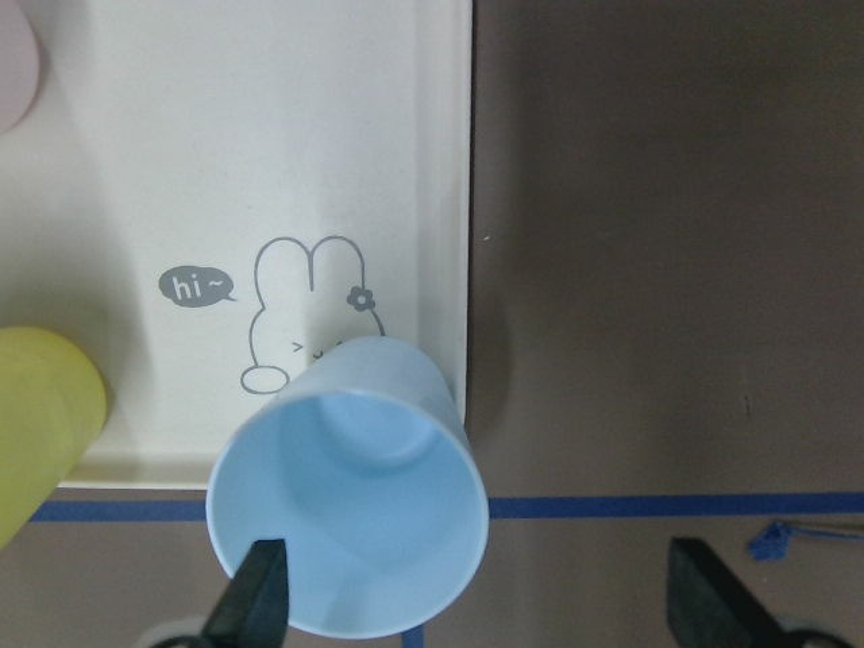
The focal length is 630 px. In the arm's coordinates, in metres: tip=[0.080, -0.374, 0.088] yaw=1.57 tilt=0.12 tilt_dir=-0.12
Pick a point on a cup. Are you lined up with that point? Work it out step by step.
Cup: pixel (353, 466)
Spot straight below the gripper: (481, 526)
Gap right in the picture ≈ -0.047 m
Gap up in the picture ≈ -0.018 m, ignoring height (the point only appears above the landing spot because of the viewpoint)
Picture right, in the arm's axes = (cos(yaw), sin(yaw)) = (cos(1.57), sin(1.57)) = (0.001, 1.000)
Picture up, in the arm's axes = (-sin(yaw), cos(yaw)) = (-1.000, 0.001)
Move = gap right * picture right + gap up * picture up = -0.047 * (0.001, 1.000) + (-0.018) * (-1.000, 0.001) = (0.018, -0.047) m
New position = tip + move = (0.080, -0.374) + (0.018, -0.047) = (0.098, -0.421) m
Length of the move = sqrt(0.018^2 + (-0.047)^2) = 0.050 m
Lined up (within 0.02 m)? 0.050 >= 0.02, so no
